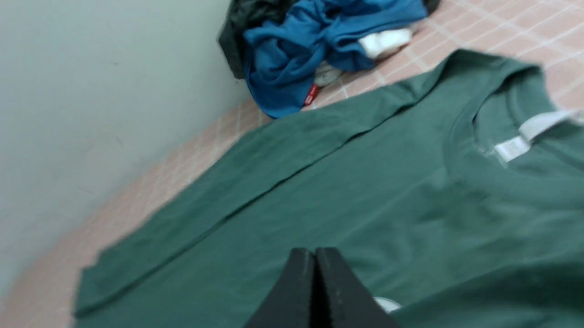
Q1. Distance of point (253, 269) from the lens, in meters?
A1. Close to 0.41 m.

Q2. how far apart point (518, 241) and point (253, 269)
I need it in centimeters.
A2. Approximately 24 cm.

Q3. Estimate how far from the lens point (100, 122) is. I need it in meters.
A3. Looks like 0.81 m.

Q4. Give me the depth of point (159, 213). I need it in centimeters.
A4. Point (159, 213) sits about 65 cm away.

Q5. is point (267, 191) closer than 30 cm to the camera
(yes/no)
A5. No

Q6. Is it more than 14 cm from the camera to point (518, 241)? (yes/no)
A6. Yes

